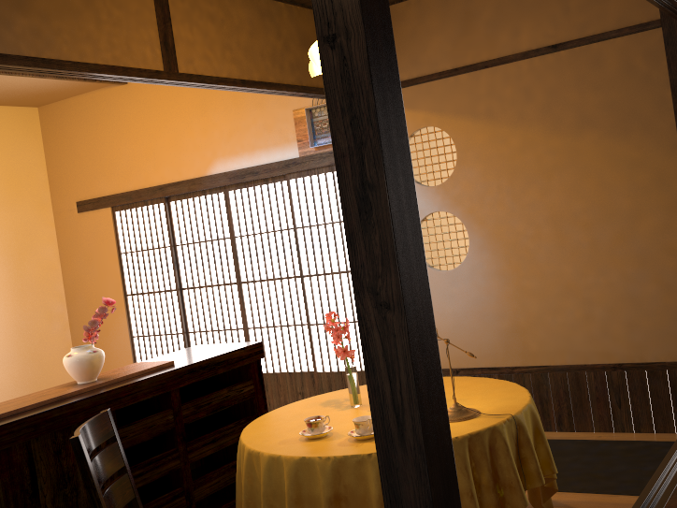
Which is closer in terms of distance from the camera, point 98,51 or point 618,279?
point 98,51

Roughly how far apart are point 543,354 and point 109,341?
415 centimetres

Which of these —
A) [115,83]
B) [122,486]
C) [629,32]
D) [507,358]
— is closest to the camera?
[122,486]

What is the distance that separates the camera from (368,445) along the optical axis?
127 inches

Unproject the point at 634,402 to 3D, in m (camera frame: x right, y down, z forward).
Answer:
(1.85, 0.93, 5.15)

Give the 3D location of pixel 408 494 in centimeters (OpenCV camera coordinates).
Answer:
(13, 44, 154)

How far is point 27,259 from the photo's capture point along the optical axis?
772cm

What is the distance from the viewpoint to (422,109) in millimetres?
5735

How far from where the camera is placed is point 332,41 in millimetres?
1519

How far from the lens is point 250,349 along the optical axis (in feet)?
15.0

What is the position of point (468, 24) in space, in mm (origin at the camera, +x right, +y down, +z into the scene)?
(875, -1537, 5476)

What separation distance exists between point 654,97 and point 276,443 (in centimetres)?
309

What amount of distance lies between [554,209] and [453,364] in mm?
1319

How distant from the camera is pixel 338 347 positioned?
388 cm

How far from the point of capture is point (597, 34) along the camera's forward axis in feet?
16.4

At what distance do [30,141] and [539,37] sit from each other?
494 centimetres

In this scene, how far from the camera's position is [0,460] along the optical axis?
10.9ft

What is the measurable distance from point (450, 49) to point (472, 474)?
3.28 meters

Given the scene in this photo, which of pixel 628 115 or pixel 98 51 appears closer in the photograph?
pixel 98 51

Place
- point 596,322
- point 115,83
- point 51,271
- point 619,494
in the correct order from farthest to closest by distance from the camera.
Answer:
1. point 51,271
2. point 115,83
3. point 596,322
4. point 619,494

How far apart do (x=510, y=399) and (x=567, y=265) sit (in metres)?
1.90

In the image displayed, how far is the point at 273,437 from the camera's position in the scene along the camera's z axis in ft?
11.8

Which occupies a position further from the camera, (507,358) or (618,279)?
(507,358)
